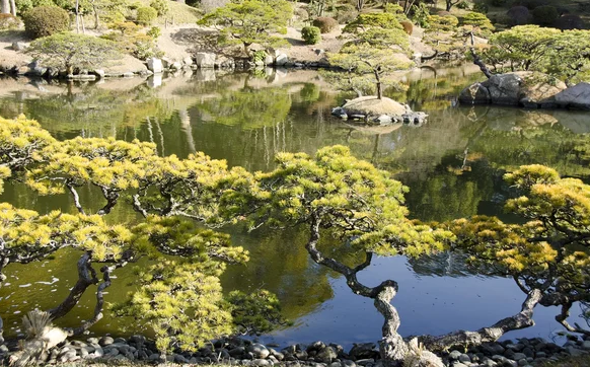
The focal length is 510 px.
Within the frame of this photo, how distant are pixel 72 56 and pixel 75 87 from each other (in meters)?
3.94

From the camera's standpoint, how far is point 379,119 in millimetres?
23191

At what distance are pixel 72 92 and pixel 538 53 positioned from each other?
25.9 metres

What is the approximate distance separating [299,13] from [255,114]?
3327 cm

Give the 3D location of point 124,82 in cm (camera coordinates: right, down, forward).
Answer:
(-1065, -629, 3208)

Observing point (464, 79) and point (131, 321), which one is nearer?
point (131, 321)

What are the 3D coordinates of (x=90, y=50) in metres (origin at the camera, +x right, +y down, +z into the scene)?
(-12.37, -8.08, 31.18)

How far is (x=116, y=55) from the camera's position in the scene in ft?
105

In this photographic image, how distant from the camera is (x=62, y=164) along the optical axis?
7150 millimetres

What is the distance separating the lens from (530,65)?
99.3 feet

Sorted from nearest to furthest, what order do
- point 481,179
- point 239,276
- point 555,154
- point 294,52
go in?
point 239,276 < point 481,179 < point 555,154 < point 294,52

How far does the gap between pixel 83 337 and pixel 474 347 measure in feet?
18.4

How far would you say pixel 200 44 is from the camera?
143 feet

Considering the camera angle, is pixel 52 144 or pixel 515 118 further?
pixel 515 118

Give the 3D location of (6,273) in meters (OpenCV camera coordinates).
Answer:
(-5.13, 1.59, 9.15)

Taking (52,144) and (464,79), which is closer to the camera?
(52,144)

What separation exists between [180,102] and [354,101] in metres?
8.57

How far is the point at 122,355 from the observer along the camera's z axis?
657cm

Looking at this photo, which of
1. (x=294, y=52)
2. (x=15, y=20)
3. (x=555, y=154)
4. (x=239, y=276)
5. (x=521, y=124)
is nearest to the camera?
(x=239, y=276)

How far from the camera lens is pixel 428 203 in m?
13.5

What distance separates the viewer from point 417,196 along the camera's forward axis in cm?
1396

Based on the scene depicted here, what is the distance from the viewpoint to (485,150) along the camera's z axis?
19.5m

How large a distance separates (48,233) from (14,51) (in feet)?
109
